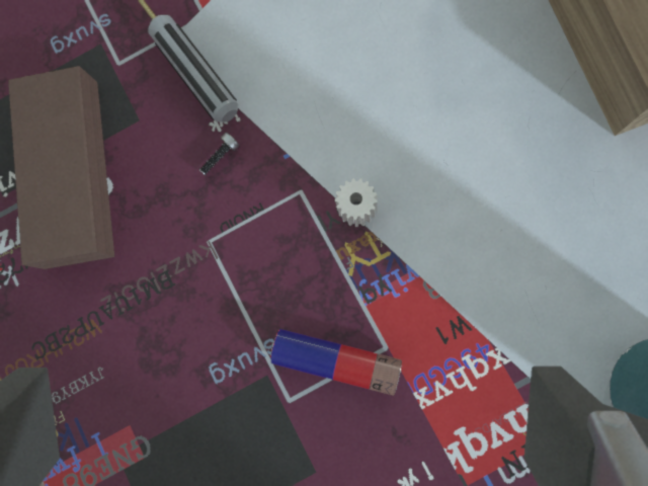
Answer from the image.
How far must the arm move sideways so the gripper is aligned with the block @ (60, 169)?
5 inches to the left
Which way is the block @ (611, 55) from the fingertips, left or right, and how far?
6 inches to the right
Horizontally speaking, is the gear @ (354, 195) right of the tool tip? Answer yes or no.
Yes
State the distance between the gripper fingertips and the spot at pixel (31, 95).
11 inches
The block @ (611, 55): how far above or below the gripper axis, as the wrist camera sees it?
4 inches up
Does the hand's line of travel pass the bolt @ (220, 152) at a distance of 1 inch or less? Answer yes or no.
No
